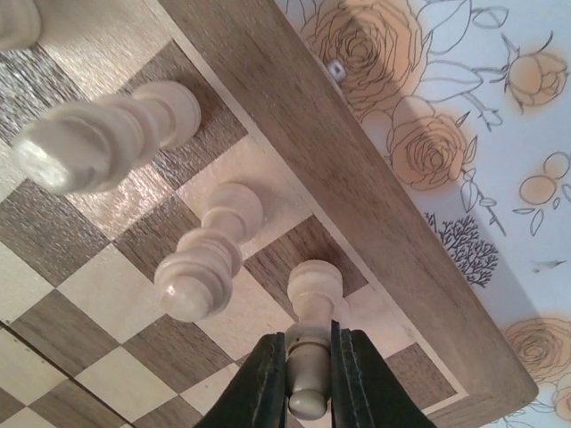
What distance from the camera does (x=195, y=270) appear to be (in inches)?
2.96

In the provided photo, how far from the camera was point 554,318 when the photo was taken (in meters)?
0.15

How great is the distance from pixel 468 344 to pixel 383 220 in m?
0.06

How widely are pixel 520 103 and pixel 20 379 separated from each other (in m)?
0.21

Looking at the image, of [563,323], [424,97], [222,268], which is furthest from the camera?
[563,323]

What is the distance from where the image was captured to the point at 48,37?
104mm

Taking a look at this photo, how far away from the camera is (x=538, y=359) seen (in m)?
0.16

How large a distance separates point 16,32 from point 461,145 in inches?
5.21

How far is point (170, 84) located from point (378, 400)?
8.7cm

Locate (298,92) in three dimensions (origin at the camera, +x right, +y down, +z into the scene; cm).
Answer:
(0.4, -3.3, 10.4)

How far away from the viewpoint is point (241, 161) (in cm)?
11.3

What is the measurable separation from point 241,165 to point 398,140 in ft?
0.18

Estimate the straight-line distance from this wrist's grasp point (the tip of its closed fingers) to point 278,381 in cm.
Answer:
2.2

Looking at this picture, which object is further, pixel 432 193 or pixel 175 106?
pixel 432 193

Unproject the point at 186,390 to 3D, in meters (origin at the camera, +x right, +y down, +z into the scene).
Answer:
(-0.039, 0.069, 0.151)

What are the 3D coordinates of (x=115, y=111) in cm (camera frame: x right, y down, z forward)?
(-3.1, -1.9, 7.2)

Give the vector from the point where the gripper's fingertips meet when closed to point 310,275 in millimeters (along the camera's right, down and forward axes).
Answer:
(0, -16, 20)

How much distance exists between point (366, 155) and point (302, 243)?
3.4 cm

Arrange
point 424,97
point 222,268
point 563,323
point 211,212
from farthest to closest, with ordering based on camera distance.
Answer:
point 563,323, point 424,97, point 211,212, point 222,268

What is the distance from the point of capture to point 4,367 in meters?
0.15

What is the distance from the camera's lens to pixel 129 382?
0.15m

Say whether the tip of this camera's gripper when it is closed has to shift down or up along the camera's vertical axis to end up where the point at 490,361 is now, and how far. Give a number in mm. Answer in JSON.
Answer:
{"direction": "down", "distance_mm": 19}

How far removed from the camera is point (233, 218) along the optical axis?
4.02 inches

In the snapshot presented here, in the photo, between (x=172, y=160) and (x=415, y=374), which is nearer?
(x=172, y=160)

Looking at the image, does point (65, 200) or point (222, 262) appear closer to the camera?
point (222, 262)

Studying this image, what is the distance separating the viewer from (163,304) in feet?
0.25

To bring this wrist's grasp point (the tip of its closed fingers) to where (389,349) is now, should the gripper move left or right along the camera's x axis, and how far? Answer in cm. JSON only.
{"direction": "right", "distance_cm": 3.0}
